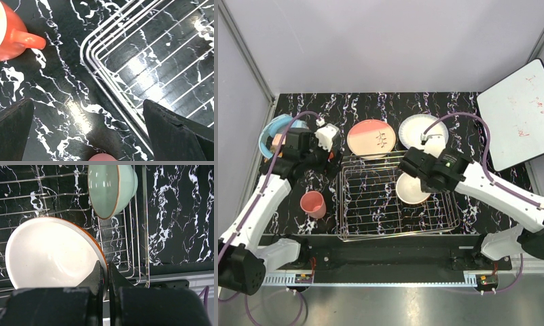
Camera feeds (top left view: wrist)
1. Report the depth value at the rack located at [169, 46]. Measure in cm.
31.2 centimeters
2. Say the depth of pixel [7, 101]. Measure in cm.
30.5 centimeters
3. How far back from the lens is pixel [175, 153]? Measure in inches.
3.9 inches
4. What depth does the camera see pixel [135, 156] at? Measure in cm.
31.8 centimeters
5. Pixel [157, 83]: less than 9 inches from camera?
no
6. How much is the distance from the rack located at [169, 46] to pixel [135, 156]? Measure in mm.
185 millimeters
